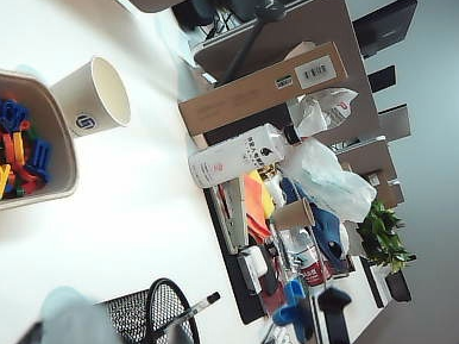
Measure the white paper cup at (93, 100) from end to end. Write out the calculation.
Physical span ≈ 6.3 cm
Opposite edges: (78, 69), (108, 128)
Span in pixels = √((108 - 78)² + (128 - 69)²) = 66 px
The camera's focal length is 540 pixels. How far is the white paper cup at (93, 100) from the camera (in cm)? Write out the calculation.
Depth = focal length × physical span / span in pixels = 540 × 6.3 / 66 = 51.5 cm
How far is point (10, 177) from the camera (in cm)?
43.7
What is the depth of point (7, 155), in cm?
43.2
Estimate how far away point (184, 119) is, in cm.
100.6
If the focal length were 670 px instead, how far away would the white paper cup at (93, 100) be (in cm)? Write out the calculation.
Depth = focal length × physical span / span in pixels = 670 × 6.3 / 66 = 64.0 cm
